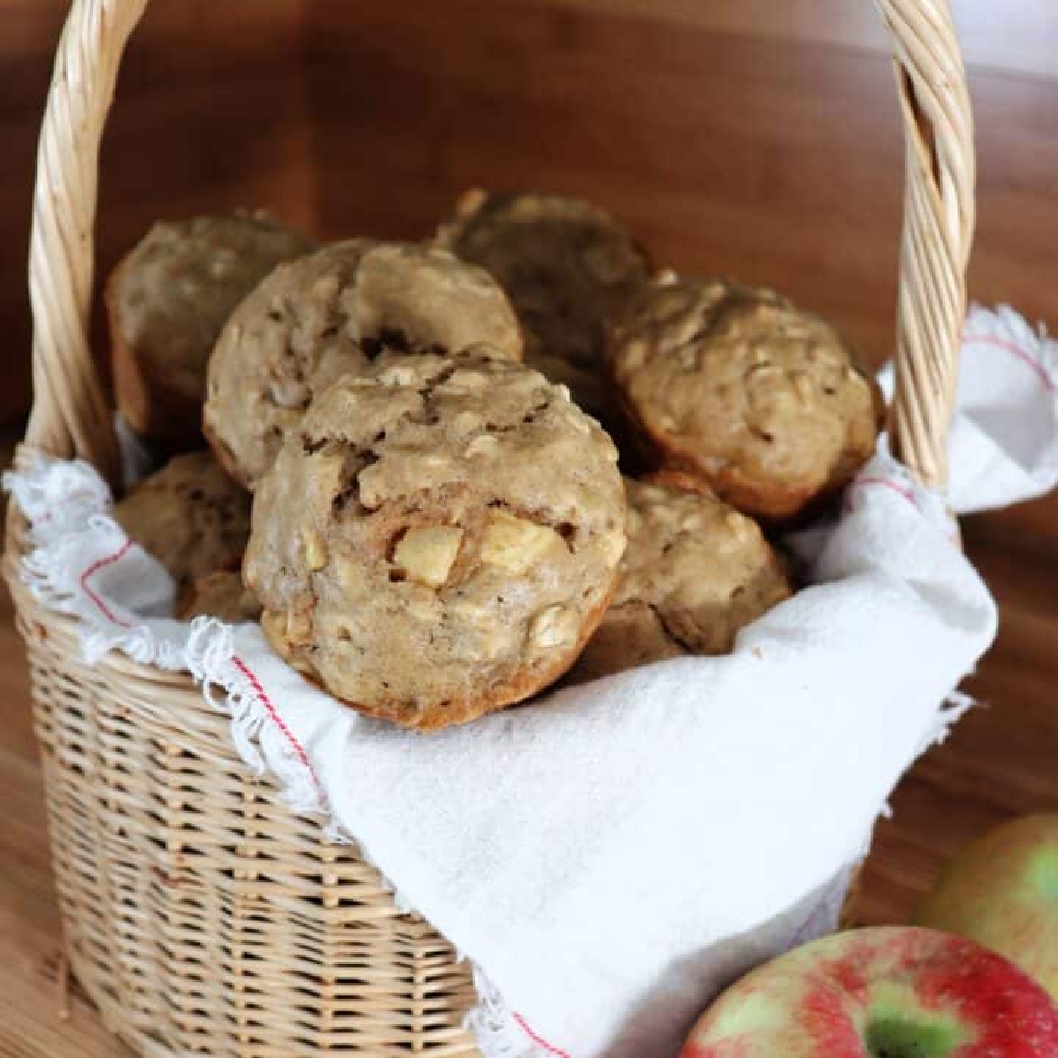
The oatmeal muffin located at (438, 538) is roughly 72 mm across.
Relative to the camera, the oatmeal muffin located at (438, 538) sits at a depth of 427 mm.
